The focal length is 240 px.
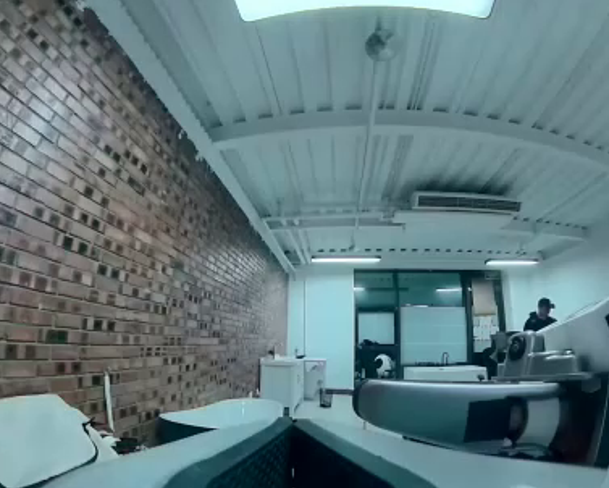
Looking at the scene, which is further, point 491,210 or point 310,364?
point 310,364

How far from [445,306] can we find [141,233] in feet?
17.013

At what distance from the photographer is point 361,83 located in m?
1.780

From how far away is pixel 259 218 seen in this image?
3.131 metres

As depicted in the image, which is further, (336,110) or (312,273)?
(312,273)

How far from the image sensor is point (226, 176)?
2.240 m

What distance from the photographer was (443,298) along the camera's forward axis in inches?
180.44

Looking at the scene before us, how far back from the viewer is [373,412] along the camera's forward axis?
102 mm

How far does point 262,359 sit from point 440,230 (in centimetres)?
337.7

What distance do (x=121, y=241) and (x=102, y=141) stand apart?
480 mm

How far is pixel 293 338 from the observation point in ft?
14.418

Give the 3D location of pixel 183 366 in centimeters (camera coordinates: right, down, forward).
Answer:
(-79.5, 76.9, 133.6)

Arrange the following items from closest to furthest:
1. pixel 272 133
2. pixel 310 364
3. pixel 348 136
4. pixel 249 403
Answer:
pixel 249 403 → pixel 272 133 → pixel 348 136 → pixel 310 364

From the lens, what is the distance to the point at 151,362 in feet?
3.477

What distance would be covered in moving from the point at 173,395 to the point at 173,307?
553 millimetres

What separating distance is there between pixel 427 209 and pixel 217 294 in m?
2.403

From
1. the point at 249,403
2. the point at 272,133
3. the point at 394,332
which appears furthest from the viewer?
the point at 394,332

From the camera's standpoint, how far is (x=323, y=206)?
3327 mm

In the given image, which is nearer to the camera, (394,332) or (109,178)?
(109,178)

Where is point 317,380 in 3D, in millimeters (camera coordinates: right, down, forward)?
(250, 2316, 3729)

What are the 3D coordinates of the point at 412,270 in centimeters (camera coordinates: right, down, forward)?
(226.2, 49.3, 490.2)

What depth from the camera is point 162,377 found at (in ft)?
3.680

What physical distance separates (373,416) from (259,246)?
3.191m
